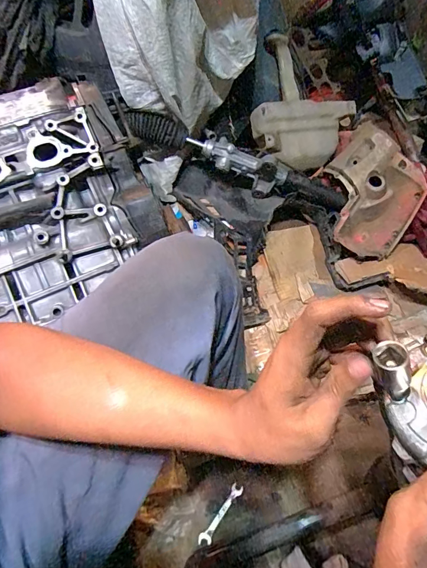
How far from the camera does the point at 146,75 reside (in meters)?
0.808

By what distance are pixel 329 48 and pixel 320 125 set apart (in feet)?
0.749

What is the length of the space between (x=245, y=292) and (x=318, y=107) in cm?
54.7

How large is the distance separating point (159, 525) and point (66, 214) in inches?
22.13

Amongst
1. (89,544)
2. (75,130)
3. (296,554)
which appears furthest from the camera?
(75,130)

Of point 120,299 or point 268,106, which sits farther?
point 268,106

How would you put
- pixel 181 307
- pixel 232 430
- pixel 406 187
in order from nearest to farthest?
pixel 232 430, pixel 181 307, pixel 406 187

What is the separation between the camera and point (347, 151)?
94.9 cm

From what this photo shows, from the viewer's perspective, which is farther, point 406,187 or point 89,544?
point 406,187

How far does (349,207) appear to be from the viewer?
920 millimetres

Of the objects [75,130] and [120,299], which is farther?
[75,130]

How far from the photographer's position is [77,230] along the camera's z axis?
0.694m

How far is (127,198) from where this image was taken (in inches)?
27.97

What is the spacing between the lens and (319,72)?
1017 millimetres

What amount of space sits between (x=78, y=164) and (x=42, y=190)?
0.080 m

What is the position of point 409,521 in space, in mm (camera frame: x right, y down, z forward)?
(102, 121, 206)

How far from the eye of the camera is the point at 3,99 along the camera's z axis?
0.678m

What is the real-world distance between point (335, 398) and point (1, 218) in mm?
657

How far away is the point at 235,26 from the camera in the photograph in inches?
31.39

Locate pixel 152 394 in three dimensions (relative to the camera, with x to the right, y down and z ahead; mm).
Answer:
(-48, 86, 322)

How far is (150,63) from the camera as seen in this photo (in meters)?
0.780

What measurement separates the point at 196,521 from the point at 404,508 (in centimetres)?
59.0

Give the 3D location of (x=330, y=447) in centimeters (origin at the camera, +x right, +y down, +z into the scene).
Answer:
(22.8, 30.9, 75.8)
